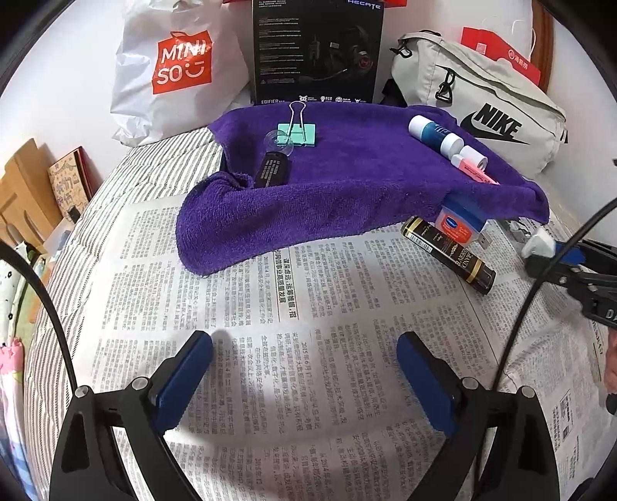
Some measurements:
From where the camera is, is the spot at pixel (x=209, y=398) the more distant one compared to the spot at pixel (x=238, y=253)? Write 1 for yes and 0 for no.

0

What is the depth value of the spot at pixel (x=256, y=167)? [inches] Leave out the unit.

8.0

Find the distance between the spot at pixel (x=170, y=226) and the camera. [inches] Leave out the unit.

6.4

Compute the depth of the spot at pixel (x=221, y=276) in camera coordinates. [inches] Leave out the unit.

5.4

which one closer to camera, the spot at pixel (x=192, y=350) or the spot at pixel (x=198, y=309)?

spot at pixel (x=192, y=350)

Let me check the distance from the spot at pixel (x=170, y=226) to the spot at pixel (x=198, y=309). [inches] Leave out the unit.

3.2

